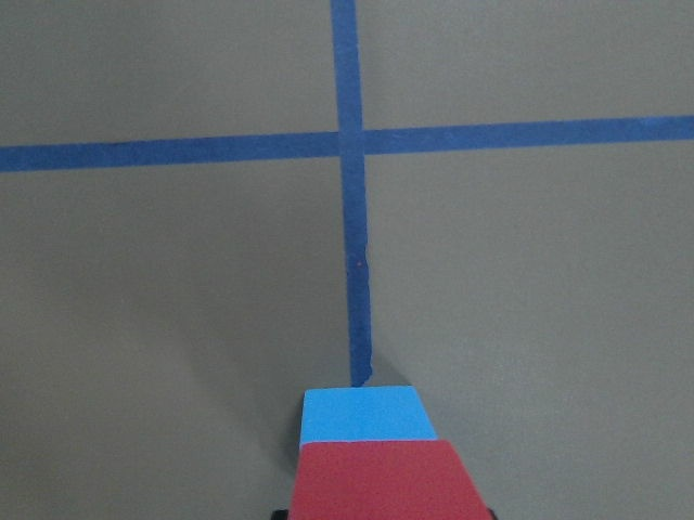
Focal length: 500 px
i need the depth for the spot at x=280, y=157 Answer: 208 mm
Give me the depth of the spot at x=370, y=505. Answer: 131 mm
What's the camera depth reading for the spot at x=651, y=80? Answer: 210 mm
How far back from the lens is the spot at x=273, y=224? Answer: 212 mm
The spot at x=22, y=333 — depth? Answer: 215 mm
Is the spot at x=60, y=456 less than 100 mm out from the lens? (Y/N) Answer: N
For the log: distance between the spot at x=651, y=80 and the spot at x=60, y=456? Answer: 303 mm
Distance, the spot at x=370, y=505 to the spot at x=280, y=157? Answer: 136 mm
